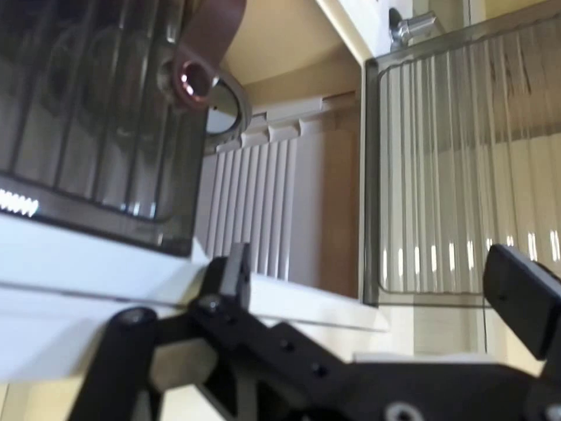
In camera coordinates, the spot at (332,167) has a depth of 39.6 centimetres.
Measured point to point, the spot at (408,368) and the spot at (418,120) are 27.8 centimetres apart.
Between the spot at (336,386) and the spot at (346,207), the one that comes first in depth is the spot at (336,386).
From where the picture was taken, the spot at (555,304) is about 12.4 centimetres away.
Going straight from the spot at (555,304) to the spot at (336,386) covers 8.2 centimetres.
The image puts the spot at (408,368) at a depth of 9.5 centimetres.
